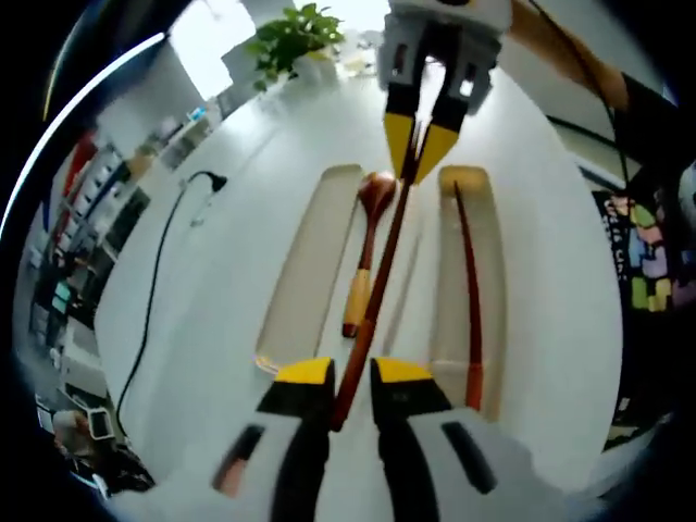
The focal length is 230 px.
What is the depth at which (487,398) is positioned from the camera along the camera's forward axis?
0.111m

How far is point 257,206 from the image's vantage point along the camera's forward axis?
0.953 ft

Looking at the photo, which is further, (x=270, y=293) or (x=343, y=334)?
(x=270, y=293)

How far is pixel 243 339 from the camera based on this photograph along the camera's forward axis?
0.610ft

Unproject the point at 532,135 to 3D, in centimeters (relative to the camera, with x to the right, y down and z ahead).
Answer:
(26.6, -18.2, 22.7)

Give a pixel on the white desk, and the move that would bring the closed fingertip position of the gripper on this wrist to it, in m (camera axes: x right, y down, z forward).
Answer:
[218,283], offset (-0.161, -0.019, 0.111)

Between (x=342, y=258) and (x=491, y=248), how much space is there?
0.131 metres

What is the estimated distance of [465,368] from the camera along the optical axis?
127 mm

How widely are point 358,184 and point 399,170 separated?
0.355ft

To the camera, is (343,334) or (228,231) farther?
(228,231)

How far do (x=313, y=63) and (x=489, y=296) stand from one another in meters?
0.855

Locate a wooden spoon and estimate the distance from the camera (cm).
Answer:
(365, 245), 20.0 cm

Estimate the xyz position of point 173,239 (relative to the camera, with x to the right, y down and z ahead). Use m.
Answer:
(-0.354, -0.033, 0.339)

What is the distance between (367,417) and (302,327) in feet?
0.287

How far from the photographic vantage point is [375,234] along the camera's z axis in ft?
0.680

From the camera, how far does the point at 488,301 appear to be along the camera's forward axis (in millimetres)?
146

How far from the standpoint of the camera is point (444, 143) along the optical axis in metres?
0.128

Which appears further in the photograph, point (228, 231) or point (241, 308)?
point (228, 231)

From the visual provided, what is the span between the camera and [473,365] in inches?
4.84
